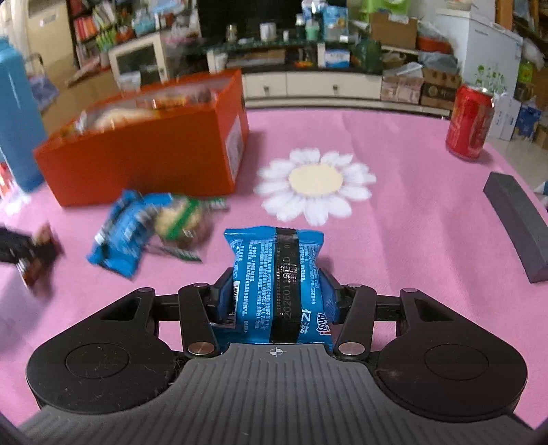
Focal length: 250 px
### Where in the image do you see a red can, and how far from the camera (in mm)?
(469,123), 272 mm

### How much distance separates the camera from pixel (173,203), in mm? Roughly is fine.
239

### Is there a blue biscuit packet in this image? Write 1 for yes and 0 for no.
1

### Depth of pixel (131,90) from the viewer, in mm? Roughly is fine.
1421

